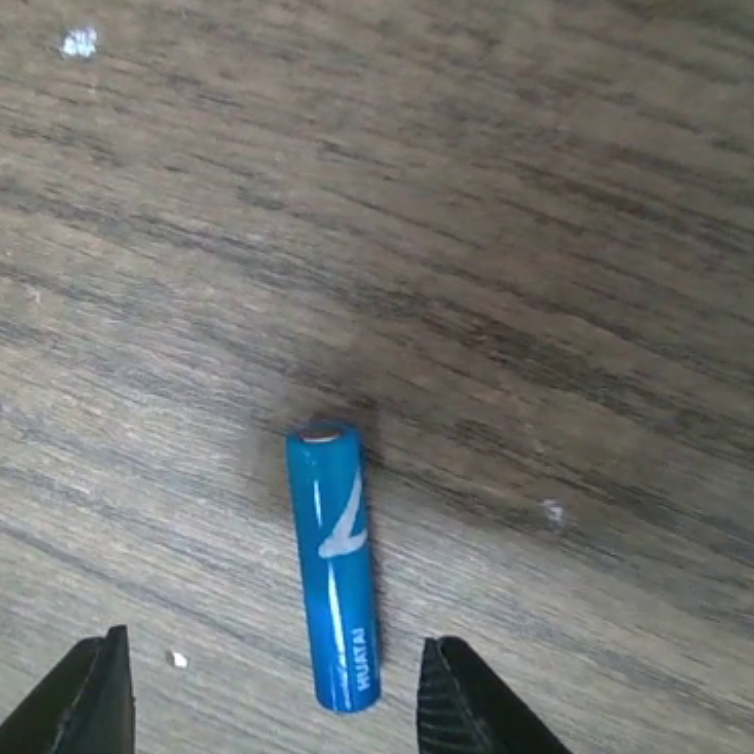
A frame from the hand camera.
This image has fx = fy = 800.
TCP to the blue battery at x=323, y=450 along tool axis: 0.024 m
